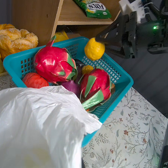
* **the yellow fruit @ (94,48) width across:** 53 mm
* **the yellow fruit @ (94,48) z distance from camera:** 343 mm
